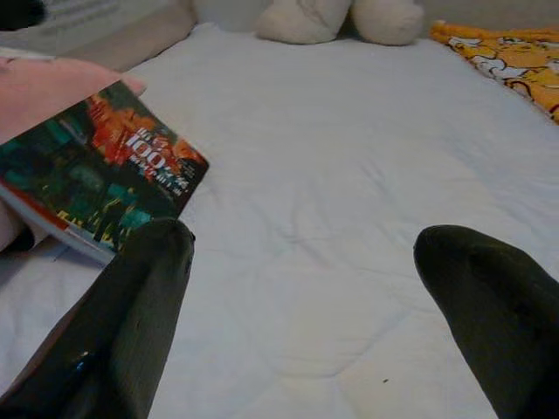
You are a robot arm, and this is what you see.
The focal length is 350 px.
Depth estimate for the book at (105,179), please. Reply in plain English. About 32.1cm.
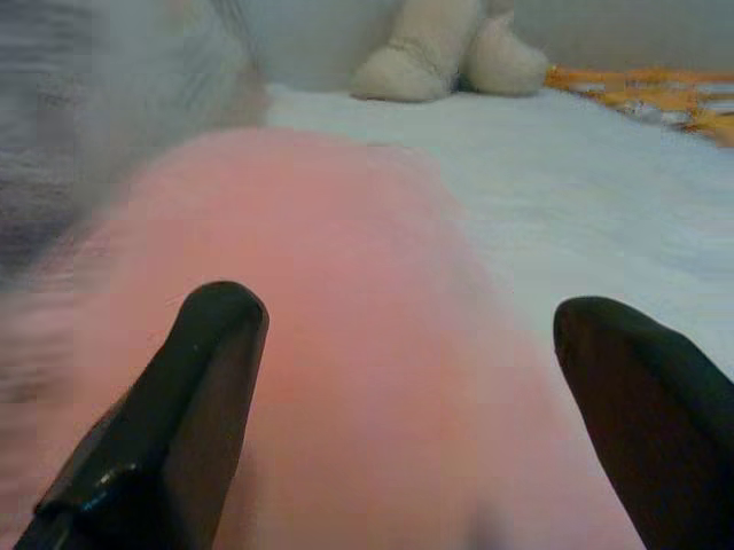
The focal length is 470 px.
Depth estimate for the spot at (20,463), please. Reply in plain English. About 13.1cm.
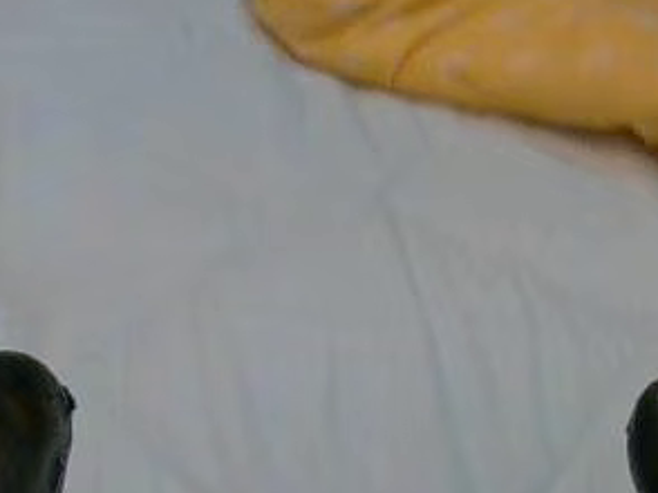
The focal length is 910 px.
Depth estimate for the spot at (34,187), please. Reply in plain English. About 29.4cm.
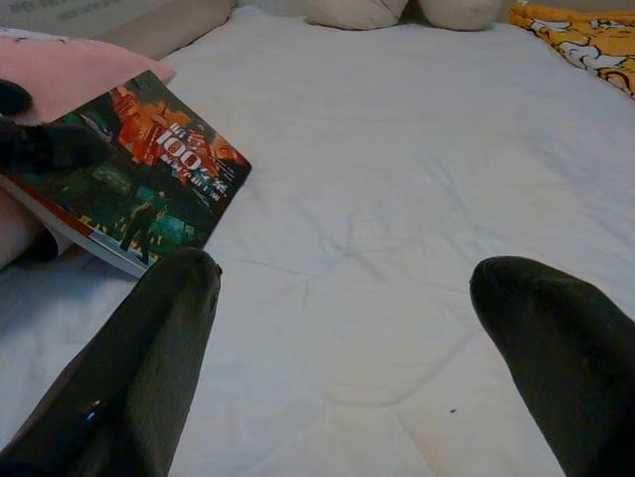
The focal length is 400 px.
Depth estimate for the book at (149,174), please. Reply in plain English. About 33.5cm.
